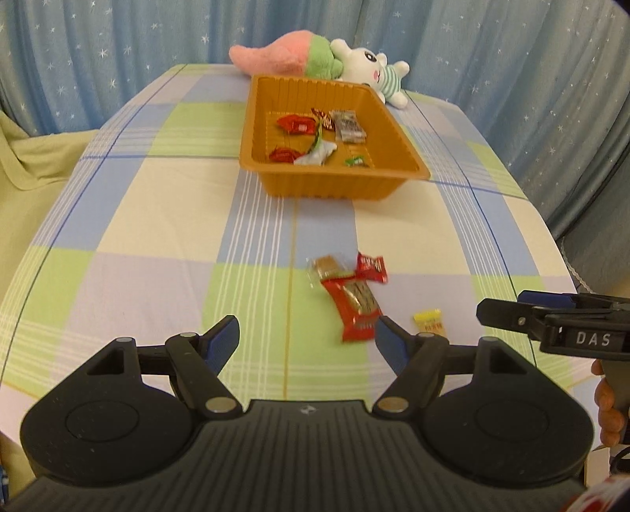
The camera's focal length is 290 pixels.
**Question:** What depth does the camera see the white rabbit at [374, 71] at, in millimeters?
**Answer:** Approximately 504 mm.

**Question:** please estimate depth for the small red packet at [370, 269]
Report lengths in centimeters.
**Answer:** Depth: 28.6 cm.

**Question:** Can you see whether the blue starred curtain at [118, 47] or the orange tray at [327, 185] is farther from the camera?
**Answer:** The blue starred curtain is deeper.

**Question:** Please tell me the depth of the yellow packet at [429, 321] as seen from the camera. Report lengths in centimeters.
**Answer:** Close to 26.7 cm.

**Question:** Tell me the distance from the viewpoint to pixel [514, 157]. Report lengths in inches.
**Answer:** Pixel [514, 157] sits about 31.9 in away.

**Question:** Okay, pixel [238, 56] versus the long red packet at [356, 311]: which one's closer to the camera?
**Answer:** the long red packet at [356, 311]

